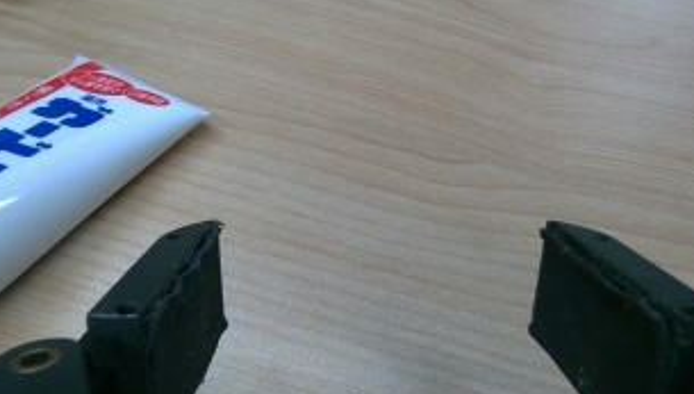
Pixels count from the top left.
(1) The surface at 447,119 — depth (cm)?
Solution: About 18.9 cm from the camera.
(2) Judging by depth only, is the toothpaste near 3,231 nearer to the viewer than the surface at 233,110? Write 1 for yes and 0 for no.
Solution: 1
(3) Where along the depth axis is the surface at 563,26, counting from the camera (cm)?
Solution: Somewhere near 22.2 cm.
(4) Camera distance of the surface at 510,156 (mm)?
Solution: It's roughly 180 mm from the lens.
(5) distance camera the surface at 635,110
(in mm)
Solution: Close to 195 mm.
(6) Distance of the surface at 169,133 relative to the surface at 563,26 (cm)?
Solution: Roughly 17.3 cm.
